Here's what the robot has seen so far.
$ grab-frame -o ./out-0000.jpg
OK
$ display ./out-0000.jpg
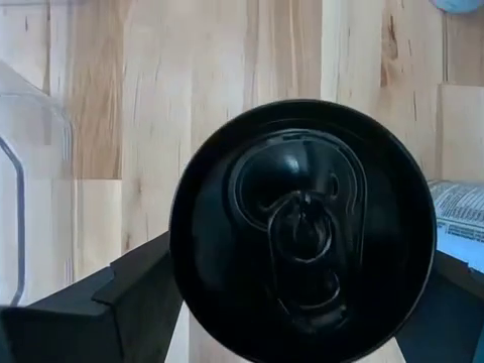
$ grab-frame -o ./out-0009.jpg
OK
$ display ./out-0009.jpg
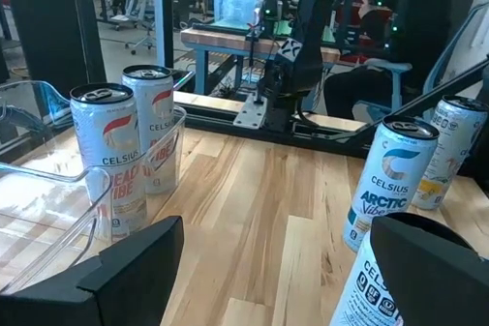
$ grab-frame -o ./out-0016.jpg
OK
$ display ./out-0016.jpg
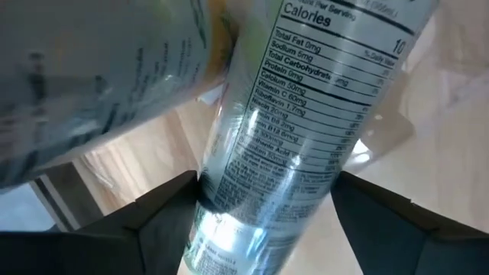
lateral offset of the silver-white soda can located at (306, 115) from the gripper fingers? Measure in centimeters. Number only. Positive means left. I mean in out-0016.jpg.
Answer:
-0.8
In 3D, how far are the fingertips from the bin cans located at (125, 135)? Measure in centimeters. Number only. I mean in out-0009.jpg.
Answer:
24.0
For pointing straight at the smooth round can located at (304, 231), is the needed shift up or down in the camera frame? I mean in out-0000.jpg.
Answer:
up
